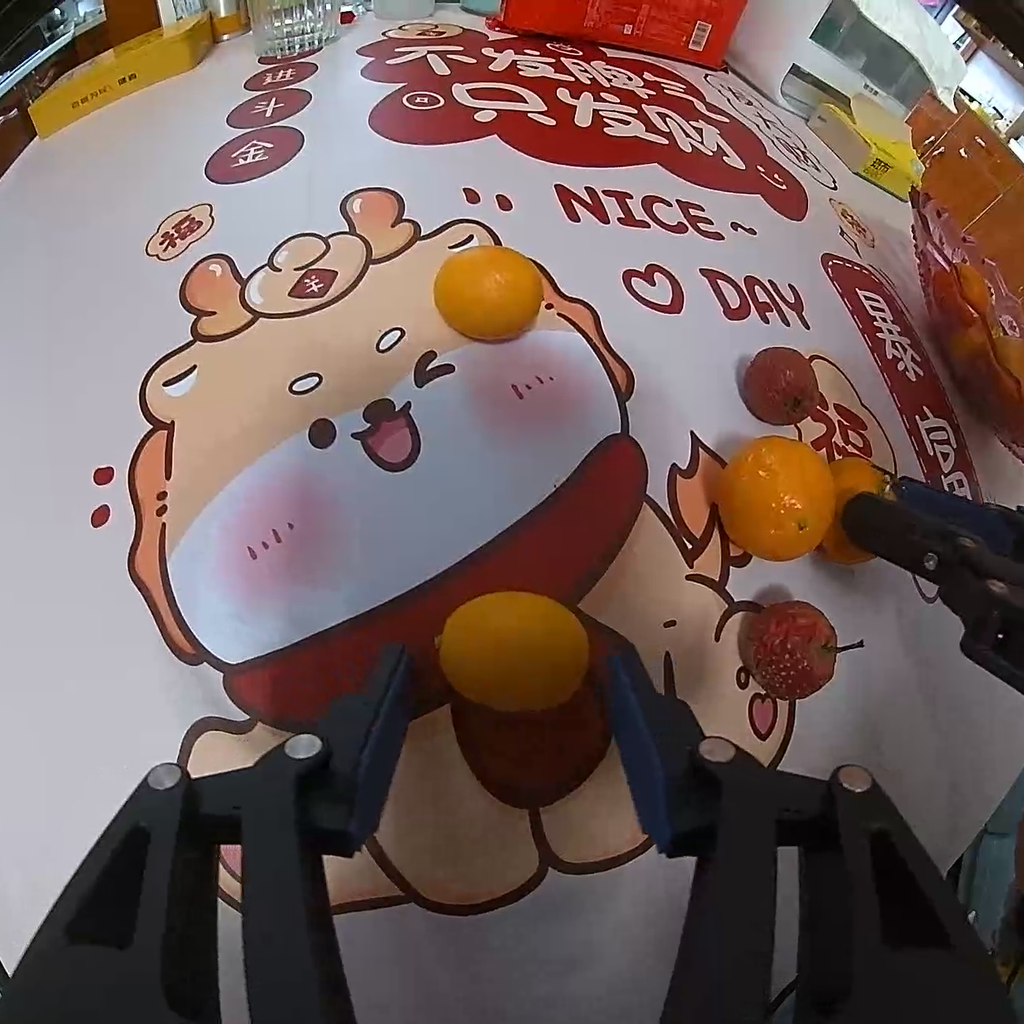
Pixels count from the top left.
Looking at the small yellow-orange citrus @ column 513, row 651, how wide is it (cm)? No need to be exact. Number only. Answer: 4
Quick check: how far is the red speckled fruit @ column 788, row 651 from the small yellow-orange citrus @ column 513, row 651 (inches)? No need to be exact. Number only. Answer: 3
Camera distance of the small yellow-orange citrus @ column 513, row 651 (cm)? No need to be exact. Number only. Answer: 11
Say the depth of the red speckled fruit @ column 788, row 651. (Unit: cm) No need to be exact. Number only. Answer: 12
